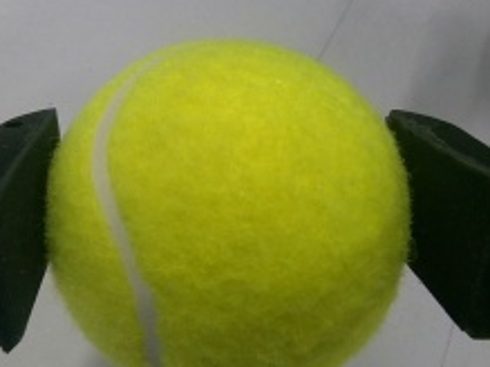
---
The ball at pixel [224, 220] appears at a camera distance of 7.7 cm.
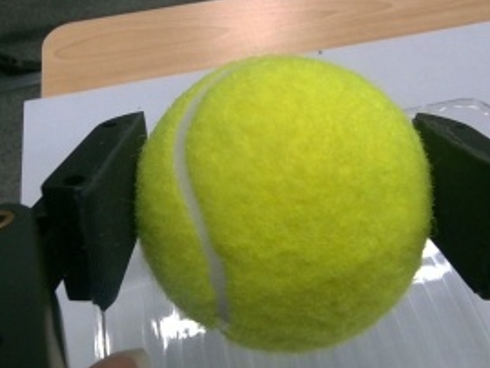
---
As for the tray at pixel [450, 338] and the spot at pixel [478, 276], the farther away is the tray at pixel [450, 338].
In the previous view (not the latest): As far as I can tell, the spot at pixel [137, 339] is 8.2 cm from the camera.
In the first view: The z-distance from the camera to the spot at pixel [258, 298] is 7.7 cm.
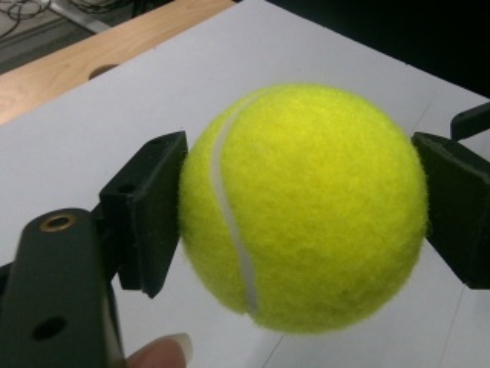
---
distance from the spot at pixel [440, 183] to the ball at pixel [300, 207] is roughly 4.6 cm
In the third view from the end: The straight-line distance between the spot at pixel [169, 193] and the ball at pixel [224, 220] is 1.0 cm.
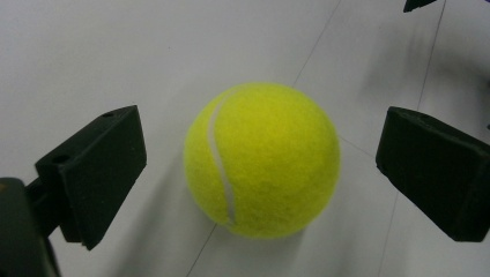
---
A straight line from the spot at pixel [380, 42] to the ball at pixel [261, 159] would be 19.6 cm long.
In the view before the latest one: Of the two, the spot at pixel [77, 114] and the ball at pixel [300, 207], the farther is the spot at pixel [77, 114].
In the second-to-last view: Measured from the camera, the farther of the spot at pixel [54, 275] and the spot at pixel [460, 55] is the spot at pixel [460, 55].
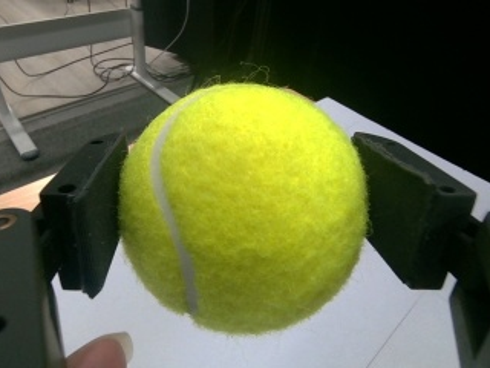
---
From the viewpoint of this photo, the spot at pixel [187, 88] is 204.7 cm away.
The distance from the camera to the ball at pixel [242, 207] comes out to 7.7 cm.
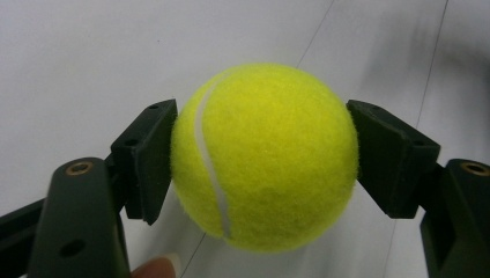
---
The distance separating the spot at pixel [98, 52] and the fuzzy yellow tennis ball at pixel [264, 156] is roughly 12.4 cm.
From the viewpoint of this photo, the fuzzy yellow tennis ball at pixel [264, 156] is 7.6 cm away.
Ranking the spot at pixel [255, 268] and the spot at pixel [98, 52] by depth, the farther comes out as the spot at pixel [98, 52].
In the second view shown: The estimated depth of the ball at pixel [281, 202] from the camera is 7.7 cm.
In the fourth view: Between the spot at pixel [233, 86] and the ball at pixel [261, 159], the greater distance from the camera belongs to the spot at pixel [233, 86].
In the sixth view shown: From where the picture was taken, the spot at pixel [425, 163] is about 7.5 cm away.
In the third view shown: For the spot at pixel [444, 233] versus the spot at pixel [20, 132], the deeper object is the spot at pixel [20, 132].
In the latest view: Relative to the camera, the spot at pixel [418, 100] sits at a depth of 18.3 cm.
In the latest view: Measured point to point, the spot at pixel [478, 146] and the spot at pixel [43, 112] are 27.3 cm apart.
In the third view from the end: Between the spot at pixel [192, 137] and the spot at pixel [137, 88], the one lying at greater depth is the spot at pixel [137, 88].
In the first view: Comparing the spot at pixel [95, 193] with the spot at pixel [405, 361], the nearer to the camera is the spot at pixel [95, 193].
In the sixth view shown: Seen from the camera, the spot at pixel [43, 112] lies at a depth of 12.3 cm.
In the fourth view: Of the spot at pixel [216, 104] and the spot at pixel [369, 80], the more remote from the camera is the spot at pixel [369, 80].
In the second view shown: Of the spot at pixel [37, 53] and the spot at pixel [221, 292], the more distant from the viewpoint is the spot at pixel [37, 53].
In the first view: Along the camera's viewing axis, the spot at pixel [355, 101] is 9.5 cm out.
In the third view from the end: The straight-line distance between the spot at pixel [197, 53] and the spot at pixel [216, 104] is 8.6 cm.
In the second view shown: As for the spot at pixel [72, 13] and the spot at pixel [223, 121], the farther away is the spot at pixel [72, 13].
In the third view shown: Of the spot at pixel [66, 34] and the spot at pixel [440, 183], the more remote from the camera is the spot at pixel [66, 34].
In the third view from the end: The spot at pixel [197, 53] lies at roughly 16.7 cm from the camera.
